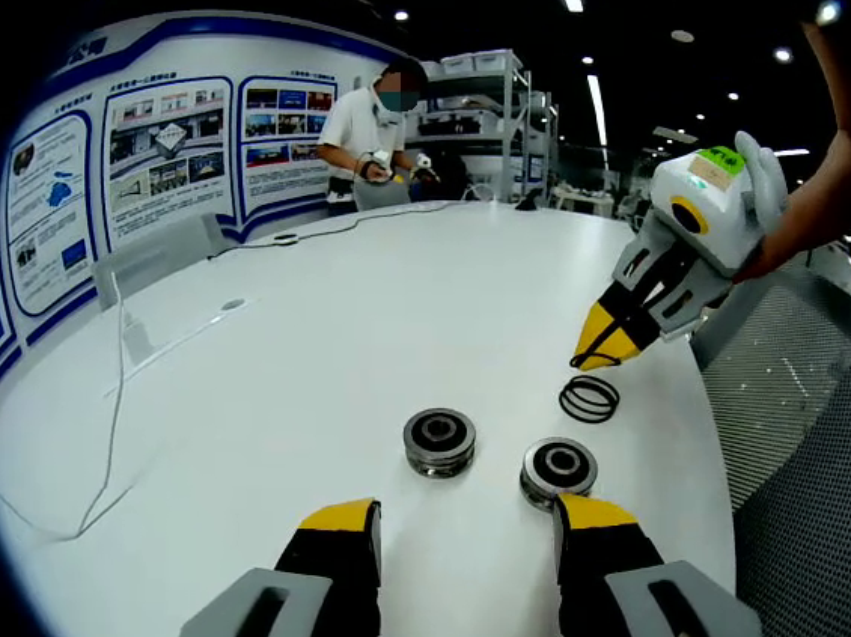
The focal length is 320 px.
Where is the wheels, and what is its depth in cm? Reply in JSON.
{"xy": [439, 440], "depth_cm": 16.9}
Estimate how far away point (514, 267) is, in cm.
52.2
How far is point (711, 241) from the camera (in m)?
0.13
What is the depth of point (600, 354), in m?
0.21
